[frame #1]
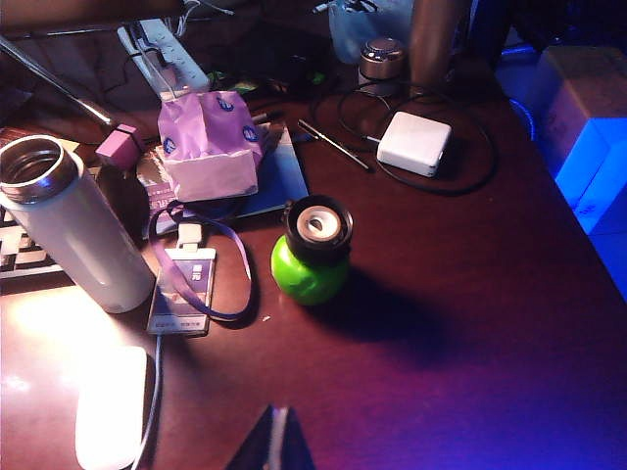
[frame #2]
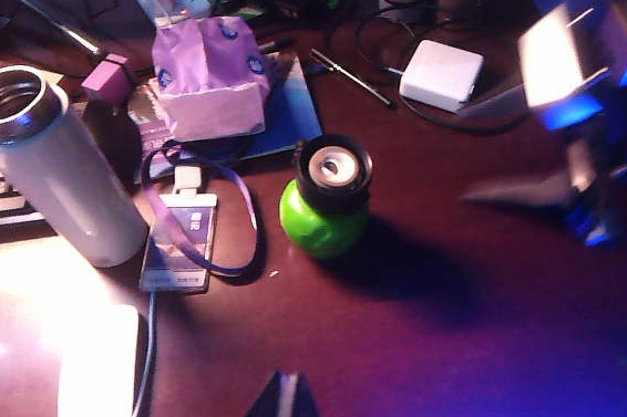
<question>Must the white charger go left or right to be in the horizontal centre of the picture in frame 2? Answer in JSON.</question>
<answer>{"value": "left"}</answer>
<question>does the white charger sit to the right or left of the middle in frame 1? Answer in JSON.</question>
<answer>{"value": "right"}</answer>
